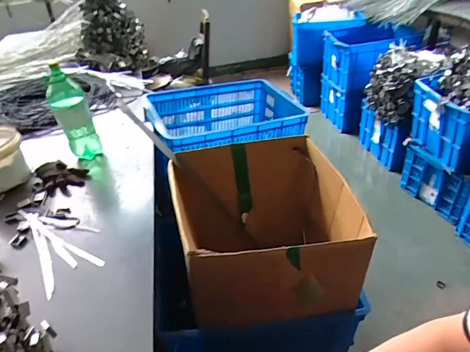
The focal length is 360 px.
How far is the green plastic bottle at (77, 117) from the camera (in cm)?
114.4
